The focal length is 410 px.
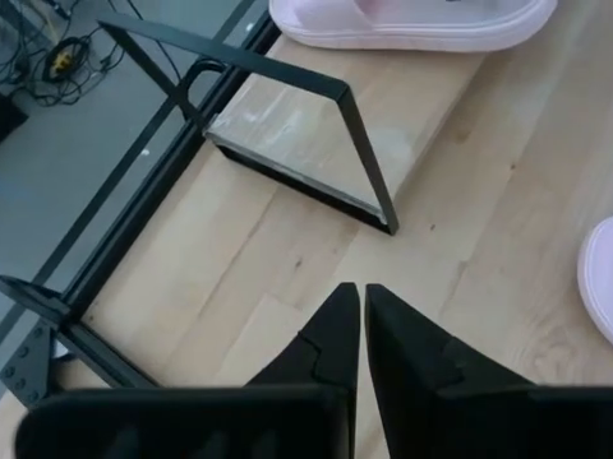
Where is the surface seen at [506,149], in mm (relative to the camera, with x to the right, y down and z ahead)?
(169, -68, 341)

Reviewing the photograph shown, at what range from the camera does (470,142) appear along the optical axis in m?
0.355

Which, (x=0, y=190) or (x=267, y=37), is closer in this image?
(x=267, y=37)

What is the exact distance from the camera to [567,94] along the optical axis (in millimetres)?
343

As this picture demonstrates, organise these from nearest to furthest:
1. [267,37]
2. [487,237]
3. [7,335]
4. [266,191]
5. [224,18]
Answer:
[487,237], [266,191], [267,37], [7,335], [224,18]

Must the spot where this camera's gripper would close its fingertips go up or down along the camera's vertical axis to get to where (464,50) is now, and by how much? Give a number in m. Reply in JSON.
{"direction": "up", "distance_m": 0.161}

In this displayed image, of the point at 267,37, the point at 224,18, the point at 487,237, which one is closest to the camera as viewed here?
the point at 487,237

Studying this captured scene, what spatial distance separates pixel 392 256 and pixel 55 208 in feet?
5.921

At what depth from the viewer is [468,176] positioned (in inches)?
13.50

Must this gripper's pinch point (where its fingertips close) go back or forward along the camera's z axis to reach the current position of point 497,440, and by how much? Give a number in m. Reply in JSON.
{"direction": "back", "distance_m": 0.067}

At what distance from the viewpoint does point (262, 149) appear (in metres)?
0.366

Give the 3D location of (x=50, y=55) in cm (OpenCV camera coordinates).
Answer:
(-133.6, -91.2, 221.5)

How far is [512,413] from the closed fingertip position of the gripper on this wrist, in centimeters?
7.0

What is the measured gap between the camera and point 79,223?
5.482ft

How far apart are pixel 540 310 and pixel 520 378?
26.5 centimetres

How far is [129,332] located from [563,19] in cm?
50.0

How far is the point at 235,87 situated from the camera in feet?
1.488

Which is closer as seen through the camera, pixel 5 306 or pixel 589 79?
pixel 589 79

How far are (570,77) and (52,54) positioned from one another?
8.344 ft

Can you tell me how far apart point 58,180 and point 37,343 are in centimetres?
168.7

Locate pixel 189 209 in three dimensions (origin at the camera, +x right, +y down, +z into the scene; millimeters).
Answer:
(-117, -20, 424)

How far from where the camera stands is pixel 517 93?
359 millimetres

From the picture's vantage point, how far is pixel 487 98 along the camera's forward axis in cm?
36.6

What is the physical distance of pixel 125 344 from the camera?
15.08 inches

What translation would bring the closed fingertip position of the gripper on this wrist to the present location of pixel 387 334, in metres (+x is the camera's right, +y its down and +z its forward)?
(0.001, 0.001, -0.028)

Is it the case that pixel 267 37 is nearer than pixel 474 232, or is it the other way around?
pixel 474 232

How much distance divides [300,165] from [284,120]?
0.053m
